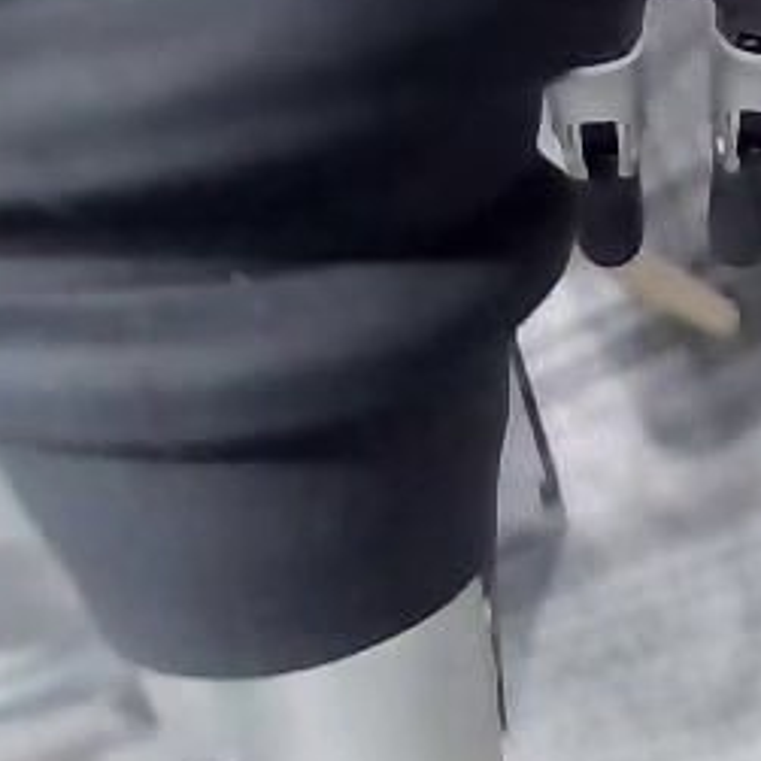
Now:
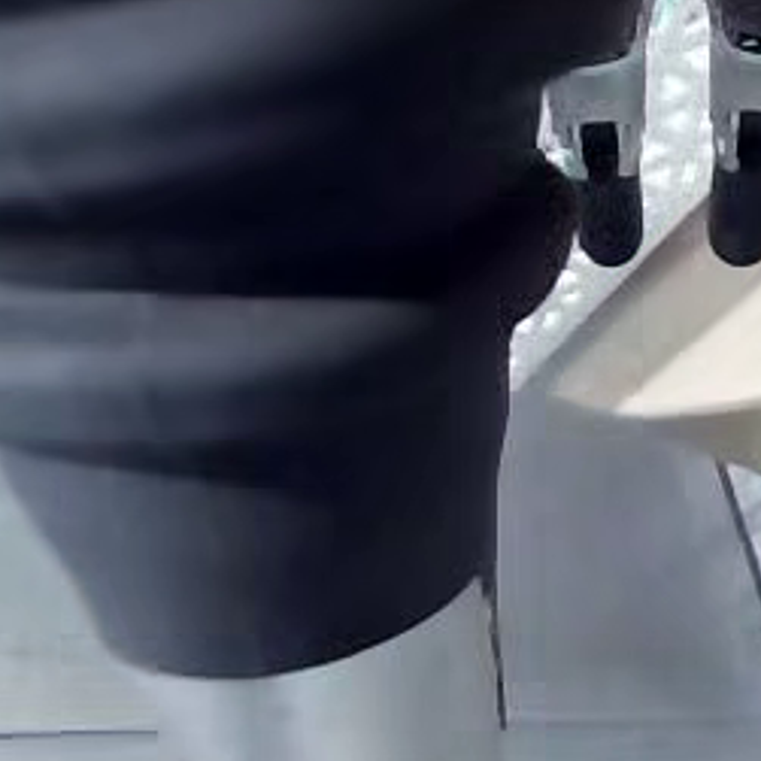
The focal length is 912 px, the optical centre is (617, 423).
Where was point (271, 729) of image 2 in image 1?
on the gripper
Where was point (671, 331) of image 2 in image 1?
hidden
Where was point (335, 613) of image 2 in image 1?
on the gripper
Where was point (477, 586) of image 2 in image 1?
on the gripper
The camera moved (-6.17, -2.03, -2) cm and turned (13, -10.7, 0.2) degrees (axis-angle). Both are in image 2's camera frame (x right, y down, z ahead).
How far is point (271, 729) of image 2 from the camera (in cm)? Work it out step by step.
Same point in image 1: it moves with the camera, so can't triangulate
Depth ≈ 6.7 cm
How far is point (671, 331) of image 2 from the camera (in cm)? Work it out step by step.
Same point in image 1: hidden, so can't triangulate
Depth ≈ 25.2 cm
